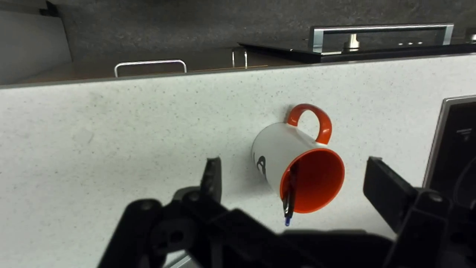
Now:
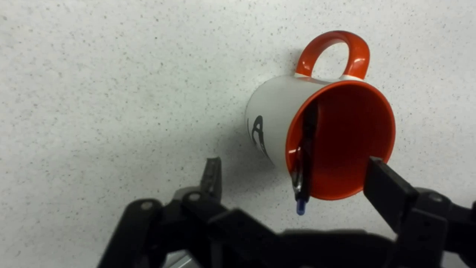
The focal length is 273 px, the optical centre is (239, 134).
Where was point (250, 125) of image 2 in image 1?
[255, 158]
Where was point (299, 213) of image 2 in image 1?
[286, 224]
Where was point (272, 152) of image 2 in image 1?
[270, 181]
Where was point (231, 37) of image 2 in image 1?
[245, 99]
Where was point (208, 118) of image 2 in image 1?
[227, 151]
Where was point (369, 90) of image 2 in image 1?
[330, 153]
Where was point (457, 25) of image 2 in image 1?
[401, 83]
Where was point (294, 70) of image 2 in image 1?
[286, 119]
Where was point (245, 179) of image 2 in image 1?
[250, 190]
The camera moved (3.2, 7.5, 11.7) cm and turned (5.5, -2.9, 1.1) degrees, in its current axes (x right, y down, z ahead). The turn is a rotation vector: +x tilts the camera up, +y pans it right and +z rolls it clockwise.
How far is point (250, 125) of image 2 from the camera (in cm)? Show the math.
In image 1: (255, 158)
Lens distortion: small
Without the rotation = (255, 158) rotated by (-5.5, 2.9, -1.1) degrees = (270, 184)
Parallax in y = 184 − 125 = 59 px
Pixels from centre = 184 − 134 = 50 px
Depth = (focal length × move down − pixels from centre × move ahead) ÷ parallax = (273 × 7.5 − 50 × 11.7) ÷ 59 = (2047.5 − 585) ÷ 59 = 1462.5 ÷ 59 = 24.8 cm
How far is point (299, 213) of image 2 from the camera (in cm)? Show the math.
In image 1: (286, 224)
Lens distortion: small
Without the rotation = (286, 224) rotated by (-5.5, 2.9, -1.1) degrees = (305, 254)
Parallax in y = 254 − 213 = 41 px
Pixels from centre = 254 − 134 = 120 px
Depth = (focal length × move down − pixels from centre × move ahead) ÷ parallax = (273 × 7.5 − 120 × 11.7) ÷ 41 = (2047.5 − 1404) ÷ 41 = 643.5 ÷ 41 = 15.7 cm
